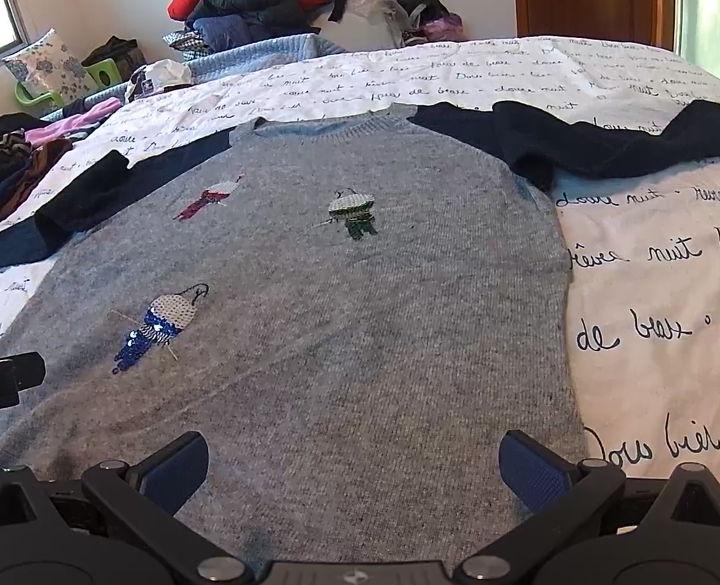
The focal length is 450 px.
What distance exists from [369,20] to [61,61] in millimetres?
1659

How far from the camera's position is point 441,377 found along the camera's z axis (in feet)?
0.672

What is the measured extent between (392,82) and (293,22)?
1466mm

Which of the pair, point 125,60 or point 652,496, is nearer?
point 652,496

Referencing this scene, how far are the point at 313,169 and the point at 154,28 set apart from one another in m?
2.813

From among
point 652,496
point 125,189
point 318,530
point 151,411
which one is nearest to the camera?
point 652,496

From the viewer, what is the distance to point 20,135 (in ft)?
2.061

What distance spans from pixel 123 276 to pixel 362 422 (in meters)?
0.237

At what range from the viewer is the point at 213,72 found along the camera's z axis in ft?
3.535

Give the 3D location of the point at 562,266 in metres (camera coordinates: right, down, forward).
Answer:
(0.116, -0.016, 0.241)

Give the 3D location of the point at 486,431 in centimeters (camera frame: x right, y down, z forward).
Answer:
(5.3, 5.8, 17.8)

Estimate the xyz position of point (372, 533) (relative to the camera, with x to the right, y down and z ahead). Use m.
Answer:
(0.005, 0.090, 0.153)

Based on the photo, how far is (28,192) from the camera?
554 millimetres

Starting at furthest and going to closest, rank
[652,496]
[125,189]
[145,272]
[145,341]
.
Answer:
[125,189], [145,272], [145,341], [652,496]

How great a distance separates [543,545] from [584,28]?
9.254ft

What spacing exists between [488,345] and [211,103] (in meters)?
0.625

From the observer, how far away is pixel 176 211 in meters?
0.384

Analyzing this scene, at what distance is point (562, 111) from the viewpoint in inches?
16.57

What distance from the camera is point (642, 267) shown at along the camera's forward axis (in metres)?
0.238

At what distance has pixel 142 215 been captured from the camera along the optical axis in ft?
1.305

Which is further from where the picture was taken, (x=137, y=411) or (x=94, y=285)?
(x=94, y=285)

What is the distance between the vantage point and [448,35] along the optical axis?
195.9 centimetres

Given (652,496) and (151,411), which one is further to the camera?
(151,411)
